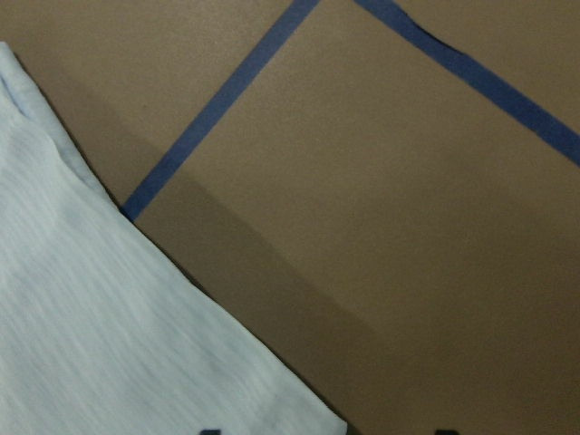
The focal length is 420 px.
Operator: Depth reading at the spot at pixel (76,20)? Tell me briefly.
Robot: Close to 0.219 meters.
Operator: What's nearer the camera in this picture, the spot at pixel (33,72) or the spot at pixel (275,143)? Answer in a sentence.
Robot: The closer one is the spot at pixel (275,143).
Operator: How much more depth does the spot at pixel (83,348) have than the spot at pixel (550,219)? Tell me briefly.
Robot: Around 0.031 meters, I think.
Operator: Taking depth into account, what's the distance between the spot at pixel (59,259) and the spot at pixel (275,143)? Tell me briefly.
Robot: Somewhere around 0.116 meters.
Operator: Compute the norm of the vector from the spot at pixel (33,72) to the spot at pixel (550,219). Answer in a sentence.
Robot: I'd say 0.258 meters.
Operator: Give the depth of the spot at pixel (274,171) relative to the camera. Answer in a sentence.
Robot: It's 0.189 meters away.
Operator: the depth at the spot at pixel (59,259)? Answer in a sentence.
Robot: I'd say 0.198 meters.
